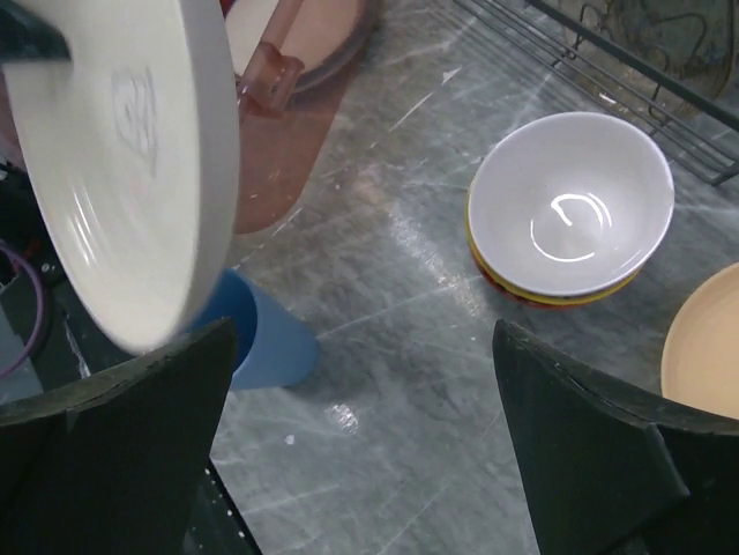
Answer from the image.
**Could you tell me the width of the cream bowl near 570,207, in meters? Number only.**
0.116

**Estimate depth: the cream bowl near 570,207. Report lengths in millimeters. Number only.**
320

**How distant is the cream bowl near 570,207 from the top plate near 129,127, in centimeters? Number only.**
27.5

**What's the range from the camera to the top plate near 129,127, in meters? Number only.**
0.201

